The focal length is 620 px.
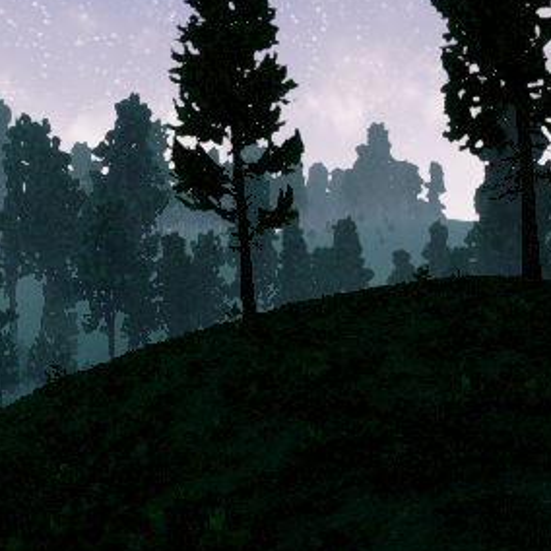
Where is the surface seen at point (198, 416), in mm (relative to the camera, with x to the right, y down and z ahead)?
(-1669, 2979, 13857)

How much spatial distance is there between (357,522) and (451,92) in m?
14.9

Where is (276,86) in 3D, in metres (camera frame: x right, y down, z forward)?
(0.03, -6.60, 20.93)

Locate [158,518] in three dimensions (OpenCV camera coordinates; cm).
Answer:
(-137, 279, 758)

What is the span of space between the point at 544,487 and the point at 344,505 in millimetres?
2118

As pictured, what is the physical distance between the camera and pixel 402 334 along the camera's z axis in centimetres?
1393

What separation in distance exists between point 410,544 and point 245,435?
6.35 metres

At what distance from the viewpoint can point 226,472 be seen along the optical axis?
403 inches

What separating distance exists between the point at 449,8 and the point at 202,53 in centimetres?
836

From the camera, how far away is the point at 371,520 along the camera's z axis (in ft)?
21.1

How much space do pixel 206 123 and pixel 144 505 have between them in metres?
14.2

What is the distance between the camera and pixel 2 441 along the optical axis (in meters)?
17.0

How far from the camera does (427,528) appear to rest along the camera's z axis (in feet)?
19.2

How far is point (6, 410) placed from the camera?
63.7 feet

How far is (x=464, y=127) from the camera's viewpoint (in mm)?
17642

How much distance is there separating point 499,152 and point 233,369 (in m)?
10.1

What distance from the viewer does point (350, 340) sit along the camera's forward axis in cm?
1448

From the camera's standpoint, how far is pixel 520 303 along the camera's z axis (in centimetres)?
1353
